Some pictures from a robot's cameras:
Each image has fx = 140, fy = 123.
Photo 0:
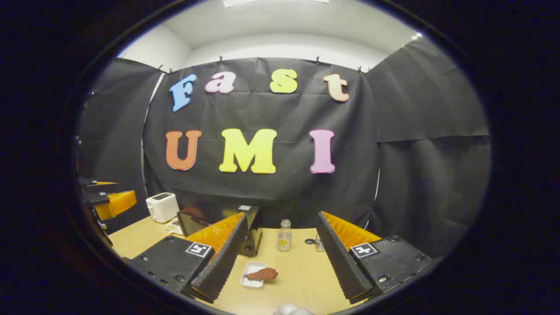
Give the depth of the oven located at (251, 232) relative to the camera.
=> 44.1 cm
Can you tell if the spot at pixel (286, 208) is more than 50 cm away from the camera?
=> Yes
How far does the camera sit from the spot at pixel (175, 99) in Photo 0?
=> 75.7 cm
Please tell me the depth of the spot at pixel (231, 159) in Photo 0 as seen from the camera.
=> 84.0 cm
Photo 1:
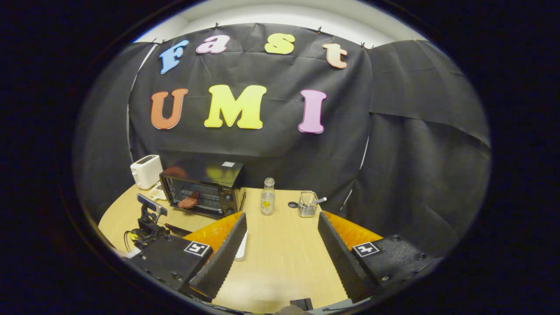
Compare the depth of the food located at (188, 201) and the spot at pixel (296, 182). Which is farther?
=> The spot at pixel (296, 182)
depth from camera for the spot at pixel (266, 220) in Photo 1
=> 54.4 cm
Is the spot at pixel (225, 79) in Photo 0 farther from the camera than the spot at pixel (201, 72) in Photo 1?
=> Yes
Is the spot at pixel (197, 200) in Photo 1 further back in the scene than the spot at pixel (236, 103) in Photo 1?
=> No
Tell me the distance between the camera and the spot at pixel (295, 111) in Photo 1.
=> 77.6 cm
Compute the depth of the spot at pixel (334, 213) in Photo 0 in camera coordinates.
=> 83.4 cm
